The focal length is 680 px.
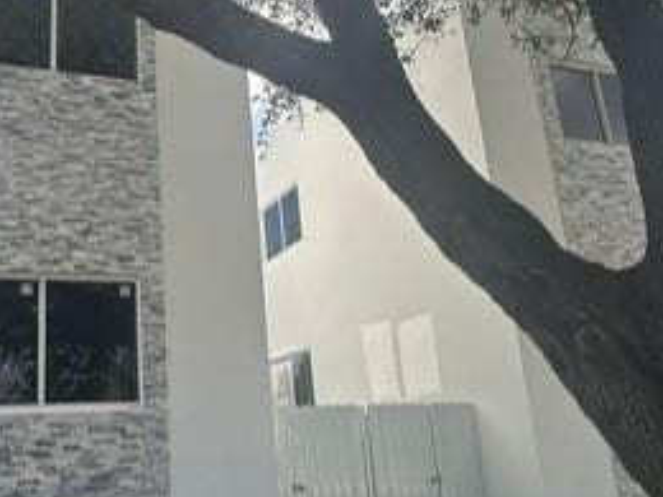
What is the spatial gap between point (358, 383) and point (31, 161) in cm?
658

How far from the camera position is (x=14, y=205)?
613 centimetres

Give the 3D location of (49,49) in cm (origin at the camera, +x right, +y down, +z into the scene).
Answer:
(-303, -213, 683)

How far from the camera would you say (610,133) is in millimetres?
10675

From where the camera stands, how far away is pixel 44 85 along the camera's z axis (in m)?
6.65

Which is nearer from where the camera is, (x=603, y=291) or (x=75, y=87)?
(x=603, y=291)

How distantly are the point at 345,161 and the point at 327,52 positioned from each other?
7.75 m

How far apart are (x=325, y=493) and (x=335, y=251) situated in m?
4.51

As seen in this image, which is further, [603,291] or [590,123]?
[590,123]

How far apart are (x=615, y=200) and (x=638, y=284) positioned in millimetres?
6825

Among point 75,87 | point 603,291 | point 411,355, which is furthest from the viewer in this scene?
point 411,355

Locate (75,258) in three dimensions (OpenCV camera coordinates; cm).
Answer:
(-251, 10, 624)

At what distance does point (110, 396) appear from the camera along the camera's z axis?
6.13 meters

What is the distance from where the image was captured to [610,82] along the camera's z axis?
35.7 feet

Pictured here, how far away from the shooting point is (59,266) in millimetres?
6153

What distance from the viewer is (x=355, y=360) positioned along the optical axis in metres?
11.2

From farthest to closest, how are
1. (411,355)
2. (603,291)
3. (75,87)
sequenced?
(411,355) > (75,87) > (603,291)

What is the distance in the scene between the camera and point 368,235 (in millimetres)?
11136

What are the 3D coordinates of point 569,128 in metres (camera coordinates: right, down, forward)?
(3.03, -1.61, 10.33)

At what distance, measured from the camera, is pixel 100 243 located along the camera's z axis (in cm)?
641

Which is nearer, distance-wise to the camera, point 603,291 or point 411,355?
point 603,291

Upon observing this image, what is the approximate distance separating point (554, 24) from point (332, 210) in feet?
13.7

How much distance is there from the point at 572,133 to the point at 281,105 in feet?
12.9
